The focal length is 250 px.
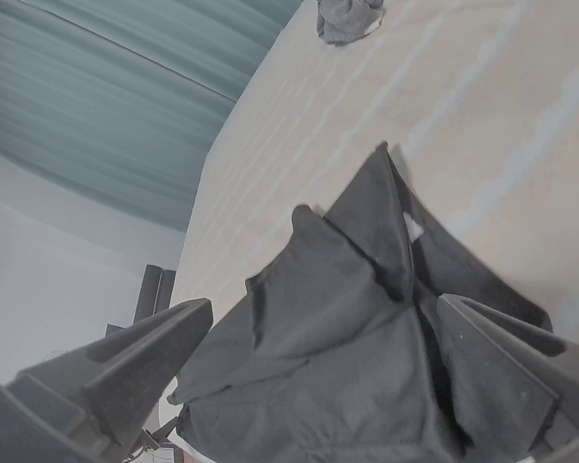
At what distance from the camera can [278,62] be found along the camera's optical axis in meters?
0.700

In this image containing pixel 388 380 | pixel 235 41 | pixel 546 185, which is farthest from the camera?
pixel 235 41

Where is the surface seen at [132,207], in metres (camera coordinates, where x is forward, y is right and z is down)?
(2.318, -1.603, -0.183)

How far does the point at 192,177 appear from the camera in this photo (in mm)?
2064

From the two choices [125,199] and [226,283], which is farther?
[125,199]

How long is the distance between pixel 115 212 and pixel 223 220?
2337mm

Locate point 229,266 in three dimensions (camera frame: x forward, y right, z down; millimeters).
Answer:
(454, -108, 64)

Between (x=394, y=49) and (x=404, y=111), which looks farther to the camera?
(x=394, y=49)

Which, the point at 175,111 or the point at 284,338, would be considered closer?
the point at 284,338

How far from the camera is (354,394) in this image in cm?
15.0

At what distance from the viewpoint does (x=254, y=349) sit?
27.6cm

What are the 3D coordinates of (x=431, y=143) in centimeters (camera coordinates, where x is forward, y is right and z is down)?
(15.3, 10.4, -6.1)

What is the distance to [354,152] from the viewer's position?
229 millimetres

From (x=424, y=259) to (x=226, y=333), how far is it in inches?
12.67

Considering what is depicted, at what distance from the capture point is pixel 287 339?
22.1 cm

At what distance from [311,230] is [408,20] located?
0.262 meters

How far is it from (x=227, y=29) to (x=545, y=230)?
1646 mm

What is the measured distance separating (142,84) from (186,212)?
132.7 cm

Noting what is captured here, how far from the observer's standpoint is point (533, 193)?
9.0cm

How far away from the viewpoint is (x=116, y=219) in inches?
88.59

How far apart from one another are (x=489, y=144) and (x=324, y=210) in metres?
0.161

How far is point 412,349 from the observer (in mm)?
130

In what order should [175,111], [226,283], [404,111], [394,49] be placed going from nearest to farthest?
[404,111] → [394,49] → [226,283] → [175,111]
